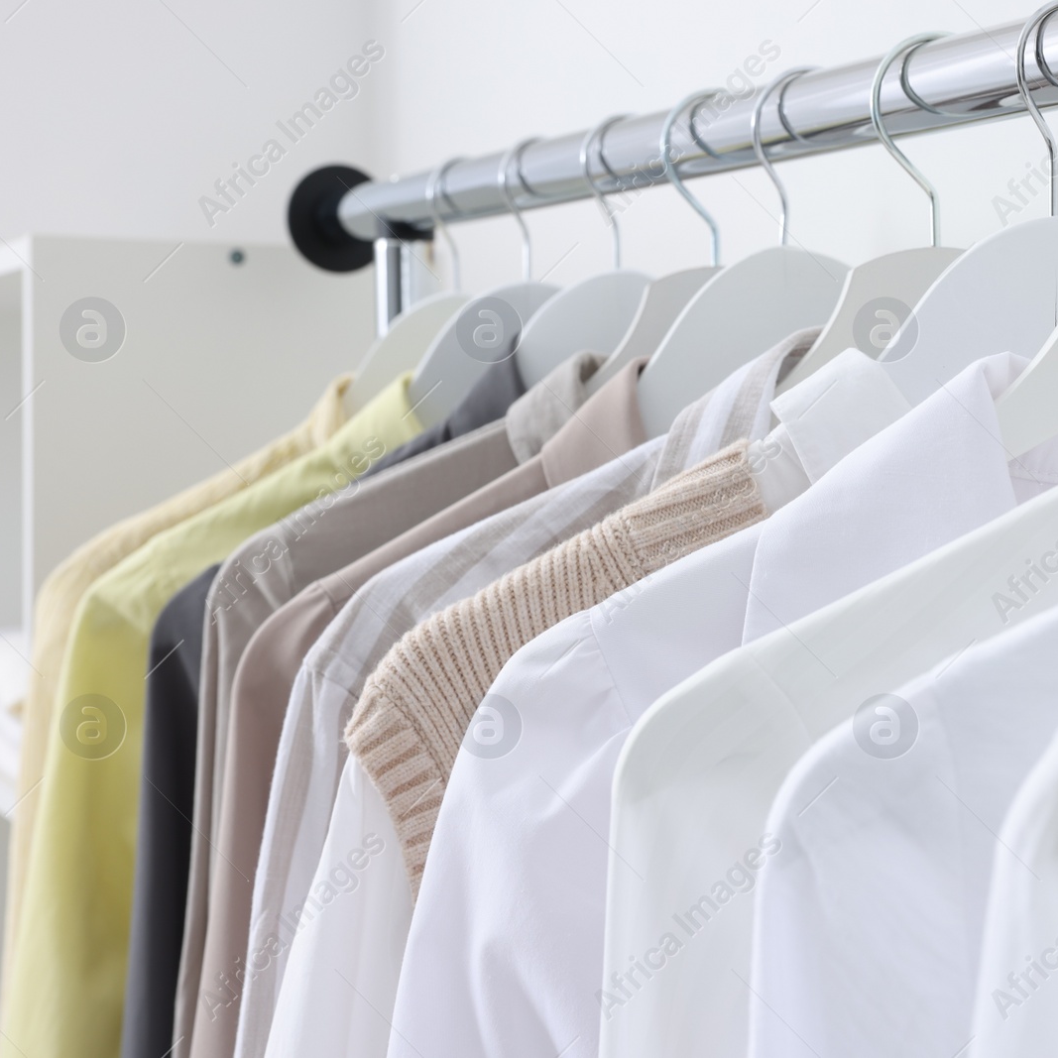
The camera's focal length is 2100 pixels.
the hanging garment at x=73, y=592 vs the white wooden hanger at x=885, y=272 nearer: white wooden hanger
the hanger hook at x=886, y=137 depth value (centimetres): 85.3
